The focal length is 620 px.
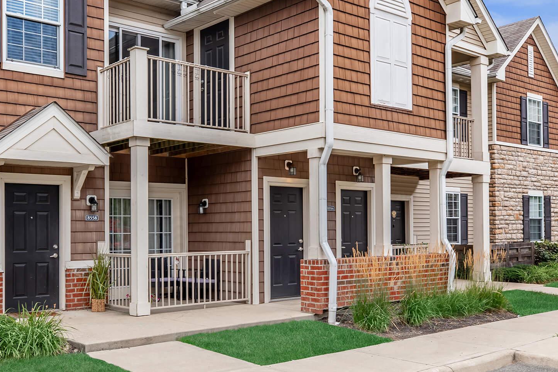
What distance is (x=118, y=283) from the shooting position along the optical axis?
10.5 m

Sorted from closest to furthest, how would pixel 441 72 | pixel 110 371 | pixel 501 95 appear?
pixel 110 371
pixel 441 72
pixel 501 95

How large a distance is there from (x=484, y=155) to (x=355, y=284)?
6950mm

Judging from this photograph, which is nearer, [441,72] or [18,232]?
[18,232]

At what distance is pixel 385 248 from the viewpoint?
456 inches

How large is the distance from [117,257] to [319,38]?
506 centimetres

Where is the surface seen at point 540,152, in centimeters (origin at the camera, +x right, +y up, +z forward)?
(882, 111, 2161)

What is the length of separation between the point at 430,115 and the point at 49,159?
24.6 ft

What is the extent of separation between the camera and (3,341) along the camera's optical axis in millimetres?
6979

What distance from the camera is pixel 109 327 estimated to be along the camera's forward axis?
8635mm

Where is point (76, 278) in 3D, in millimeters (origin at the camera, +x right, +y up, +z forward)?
(-3414, -1563, 10297)

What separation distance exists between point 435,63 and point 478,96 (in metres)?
2.66

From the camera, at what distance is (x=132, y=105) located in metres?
9.86

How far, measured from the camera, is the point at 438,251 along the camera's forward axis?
12.1 m

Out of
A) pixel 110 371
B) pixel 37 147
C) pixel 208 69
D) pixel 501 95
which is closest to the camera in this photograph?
pixel 110 371

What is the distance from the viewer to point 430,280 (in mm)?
11427

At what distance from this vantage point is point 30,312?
369 inches

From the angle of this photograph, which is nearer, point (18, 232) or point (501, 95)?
point (18, 232)

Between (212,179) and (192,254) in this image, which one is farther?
(212,179)

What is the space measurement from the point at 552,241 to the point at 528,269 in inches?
212

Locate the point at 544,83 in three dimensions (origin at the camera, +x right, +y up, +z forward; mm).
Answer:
(9227, 3559, 22311)

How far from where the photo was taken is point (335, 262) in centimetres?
1019

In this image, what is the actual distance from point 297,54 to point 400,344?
5331 millimetres
